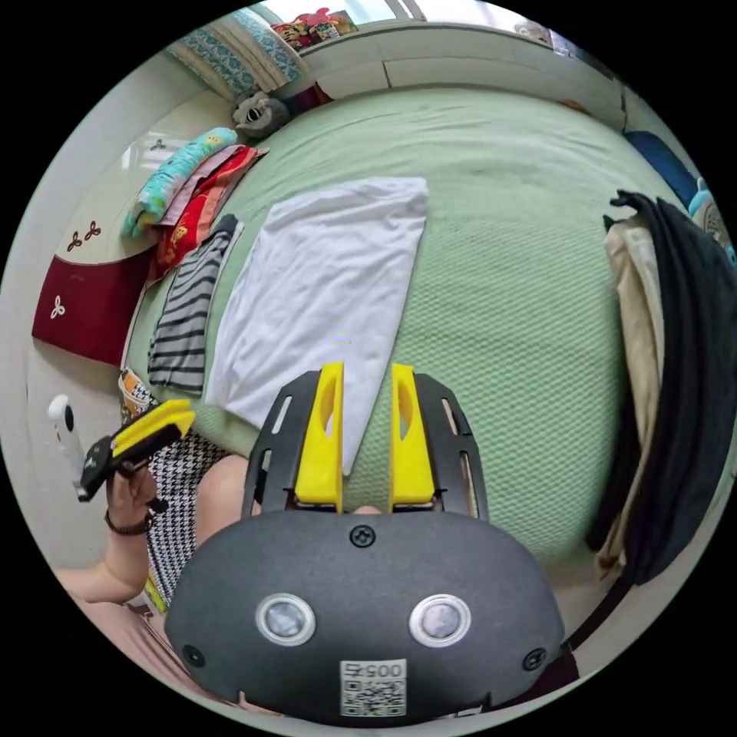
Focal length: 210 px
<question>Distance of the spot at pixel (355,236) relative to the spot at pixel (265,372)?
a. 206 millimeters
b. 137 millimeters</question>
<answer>a</answer>
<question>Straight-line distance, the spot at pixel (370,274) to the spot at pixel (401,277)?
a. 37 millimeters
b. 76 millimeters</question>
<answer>a</answer>
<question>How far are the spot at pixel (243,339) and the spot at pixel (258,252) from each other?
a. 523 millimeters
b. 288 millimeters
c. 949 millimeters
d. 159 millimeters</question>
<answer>d</answer>
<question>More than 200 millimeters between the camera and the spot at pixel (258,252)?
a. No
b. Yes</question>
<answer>b</answer>
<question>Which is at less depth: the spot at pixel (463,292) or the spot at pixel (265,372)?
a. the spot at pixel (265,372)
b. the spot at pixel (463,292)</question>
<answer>b</answer>
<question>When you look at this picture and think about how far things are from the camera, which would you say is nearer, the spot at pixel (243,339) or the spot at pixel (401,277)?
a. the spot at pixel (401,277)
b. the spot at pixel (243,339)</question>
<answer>a</answer>
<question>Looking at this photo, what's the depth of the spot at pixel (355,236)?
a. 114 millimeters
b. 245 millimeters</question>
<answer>b</answer>
